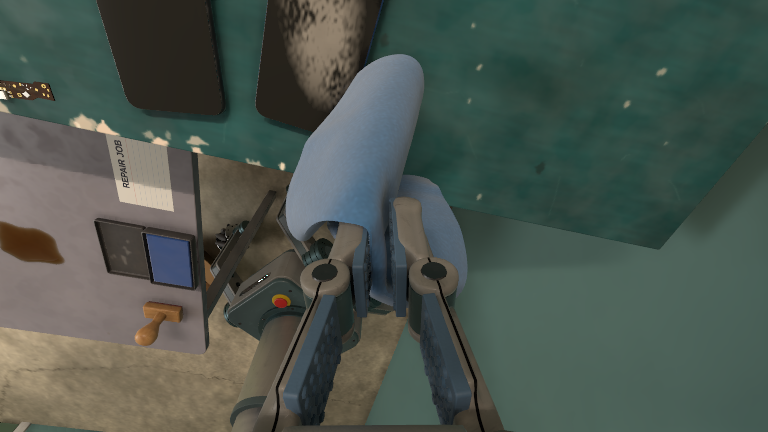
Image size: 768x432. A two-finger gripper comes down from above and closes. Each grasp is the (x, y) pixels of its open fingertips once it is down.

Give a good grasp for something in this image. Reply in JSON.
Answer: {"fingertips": [[133, 323], [172, 331]]}

